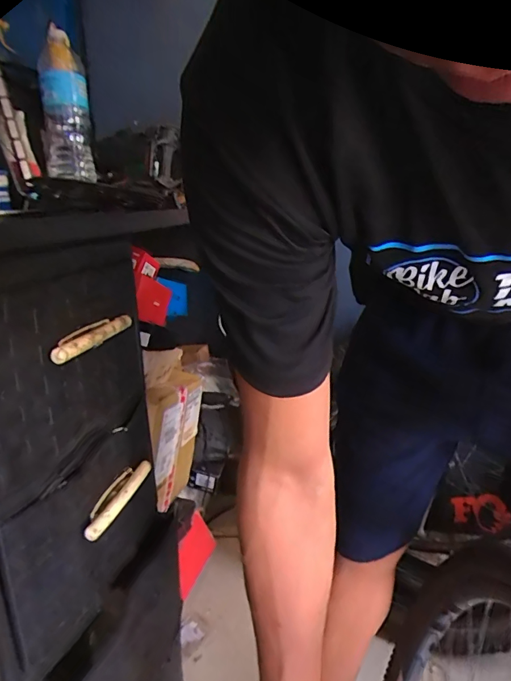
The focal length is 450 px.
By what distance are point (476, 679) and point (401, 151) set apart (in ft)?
3.482

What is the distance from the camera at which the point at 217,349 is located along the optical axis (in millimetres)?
1293

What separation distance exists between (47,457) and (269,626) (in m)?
0.263

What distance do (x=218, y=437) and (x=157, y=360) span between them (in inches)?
13.25

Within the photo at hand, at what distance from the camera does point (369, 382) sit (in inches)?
21.45

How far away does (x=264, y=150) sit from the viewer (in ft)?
0.769

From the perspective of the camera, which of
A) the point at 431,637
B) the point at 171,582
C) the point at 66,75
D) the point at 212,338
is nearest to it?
the point at 431,637

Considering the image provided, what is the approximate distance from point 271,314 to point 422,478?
39.9cm

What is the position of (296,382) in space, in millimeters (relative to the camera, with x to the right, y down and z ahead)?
(29, 30, 317)

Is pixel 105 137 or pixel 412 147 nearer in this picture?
pixel 412 147

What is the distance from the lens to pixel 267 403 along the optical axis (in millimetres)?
328

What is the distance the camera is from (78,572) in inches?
19.99

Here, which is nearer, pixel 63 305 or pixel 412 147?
pixel 412 147

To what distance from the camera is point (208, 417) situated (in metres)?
1.132

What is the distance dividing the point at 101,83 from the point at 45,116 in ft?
0.864

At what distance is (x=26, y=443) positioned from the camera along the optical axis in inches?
16.84

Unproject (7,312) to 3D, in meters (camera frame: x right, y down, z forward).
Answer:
(-0.214, -0.024, 0.389)

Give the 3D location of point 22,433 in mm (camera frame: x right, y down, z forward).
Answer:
(-219, 88, 423)

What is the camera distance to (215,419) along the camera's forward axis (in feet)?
3.793

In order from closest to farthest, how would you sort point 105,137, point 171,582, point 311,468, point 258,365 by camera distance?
point 258,365 → point 311,468 → point 171,582 → point 105,137

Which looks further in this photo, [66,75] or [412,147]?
[66,75]

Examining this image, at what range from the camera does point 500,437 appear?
50.1 cm

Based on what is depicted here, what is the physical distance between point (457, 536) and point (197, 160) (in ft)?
4.162
